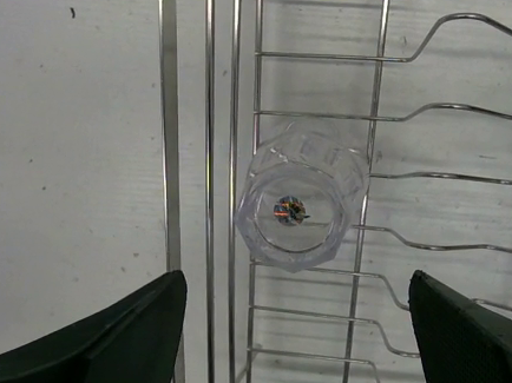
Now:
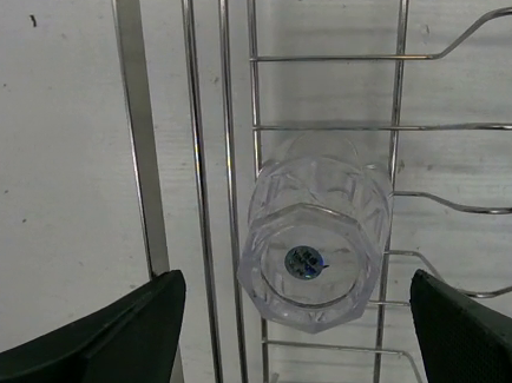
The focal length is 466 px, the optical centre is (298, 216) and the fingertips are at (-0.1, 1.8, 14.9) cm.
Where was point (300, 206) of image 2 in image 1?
[290, 163]
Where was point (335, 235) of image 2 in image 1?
[317, 189]
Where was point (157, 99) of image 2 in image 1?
[180, 88]
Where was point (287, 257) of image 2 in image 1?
[276, 205]
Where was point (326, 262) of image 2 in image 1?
[307, 212]
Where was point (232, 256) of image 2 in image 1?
[230, 228]
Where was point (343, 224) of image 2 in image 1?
[325, 181]
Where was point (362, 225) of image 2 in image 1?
[340, 184]
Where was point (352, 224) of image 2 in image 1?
[331, 182]
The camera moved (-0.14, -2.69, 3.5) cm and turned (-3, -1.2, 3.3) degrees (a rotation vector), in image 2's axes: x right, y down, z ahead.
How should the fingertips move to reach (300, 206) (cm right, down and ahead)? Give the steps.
Match in image 1: (290, 163)
Lens distortion: small
Without the rotation = (290, 163) rotated by (3, 1.2, -3.3) degrees = (296, 138)
Shift in y = 138 − 206 = -68 px
Pixels from centre = 138 − 216 = -78 px
Depth = (focal length × move down − pixels from centre × move ahead) / shift = (466 × (-2.69) − (-78) × 3.5) / (-68) = (-1253.54 − (-273)) / (-68) = -980.54 / (-68) = 14.4 cm
Right of the camera = (x − centre x) × depth / focal length = (300 − 298) × 14.4 / 466 = 0.1 cm
Down from the camera = (y − centre y) × depth / focal length = (206 − 216) × 14.4 / 466 = -0.3 cm
From the fingertips = (right, down, depth) − fingertips = (0.1, -0.3, 14.4) − (-0.1, 1.8, 14.9) = (0.2, -2.1, -0.5) cm
Would the fingertips close on that exact spot? maybe
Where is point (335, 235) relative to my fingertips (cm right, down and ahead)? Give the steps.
Match in image 1: (317, 189)
Lens distortion: small
Without the rotation = (317, 189) rotated by (3, 1.2, -3.3) degrees = (325, 163)
Shift in y = 163 − 235 = -72 px
Pixels from centre = 163 − 216 = -53 px
Depth = (focal length × move down − pixels from centre × move ahead) / shift = (466 × (-2.69) − (-53) × 3.5) / (-72) = (-1253.54 − (-185.5)) / (-72) = -1068.04 / (-72) = 14.8 cm
Right of the camera = (x − centre x) × depth / focal length = (335 − 298) × 14.8 / 466 = 1.2 cm
Down from the camera = (y − centre y) × depth / focal length = (235 − 216) × 14.8 / 466 = 0.6 cm
From the fingertips = (right, down, depth) − fingertips = (1.2, 0.6, 14.8) − (-0.1, 1.8, 14.9) = (1.3, -1.2, -0.1) cm
Would the fingertips close on that exact spot? maybe
